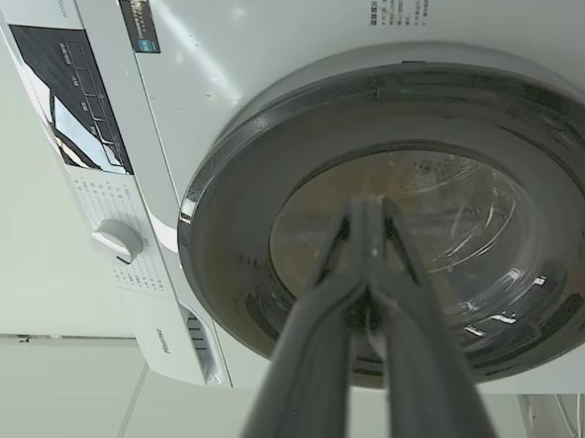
[INFO] distant one of the spot at pixel (x=219, y=339), the spot at pixel (x=43, y=363): spot at pixel (x=43, y=363)
[INFO] estimated depth of the spot at pixel (x=32, y=406) (m): 1.588
[INFO] farther from lens, the spot at pixel (x=525, y=88) or the spot at pixel (x=17, y=207): spot at pixel (x=17, y=207)
[INFO] the spot at pixel (x=467, y=182) depth from viewpoint (m): 0.500
[INFO] the spot at pixel (x=565, y=272) camera depth (m): 0.486
[INFO] distance from the spot at pixel (x=219, y=339) to the spot at pixel (x=32, y=406) (m): 1.188
[INFO] the spot at pixel (x=43, y=363) / the spot at pixel (x=565, y=272) distance (m): 1.676
